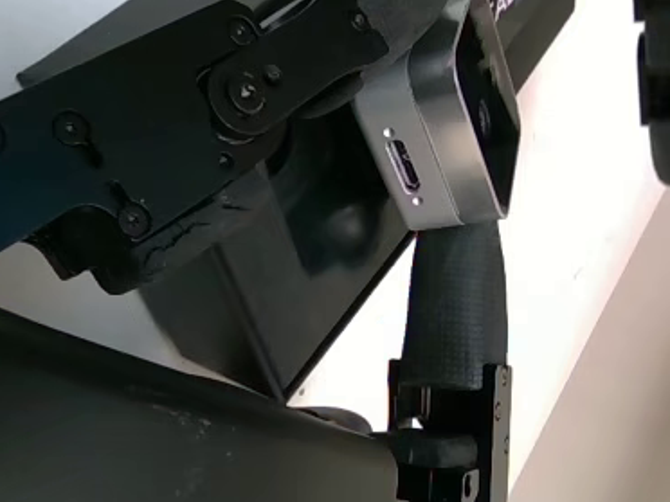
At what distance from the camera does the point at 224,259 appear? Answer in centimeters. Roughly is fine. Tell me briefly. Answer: The point at 224,259 sits 15 cm from the camera.
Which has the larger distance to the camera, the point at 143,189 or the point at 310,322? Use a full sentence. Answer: Given the point at 143,189 and the point at 310,322, the farther one from the lens is the point at 310,322.
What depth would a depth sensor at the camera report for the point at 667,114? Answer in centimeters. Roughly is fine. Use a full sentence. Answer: In this image, the depth of the point at 667,114 is roughly 28 cm.
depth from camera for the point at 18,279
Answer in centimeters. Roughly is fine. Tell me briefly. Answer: The camera depth at the point at 18,279 is 14 cm.
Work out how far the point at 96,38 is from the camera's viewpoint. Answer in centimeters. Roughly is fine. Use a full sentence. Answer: The range from the camera to the point at 96,38 is 14 cm.
